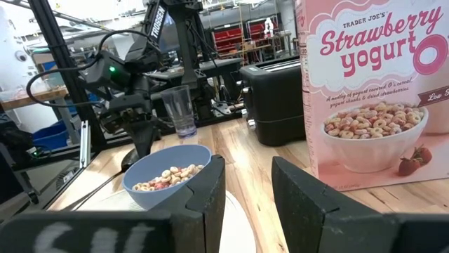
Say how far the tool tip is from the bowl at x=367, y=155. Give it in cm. roughly 26.6 cm
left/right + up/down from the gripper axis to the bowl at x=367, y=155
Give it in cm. right: 17.4 cm; down: 8.9 cm
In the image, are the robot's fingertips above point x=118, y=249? yes
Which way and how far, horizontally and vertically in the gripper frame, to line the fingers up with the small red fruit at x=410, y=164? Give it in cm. right: 23.5 cm; down: 10.1 cm
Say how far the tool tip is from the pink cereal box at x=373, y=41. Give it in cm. roughly 23.6 cm
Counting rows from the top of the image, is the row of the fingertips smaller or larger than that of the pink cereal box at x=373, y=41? larger
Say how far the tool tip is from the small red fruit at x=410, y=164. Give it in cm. roughly 31.1 cm
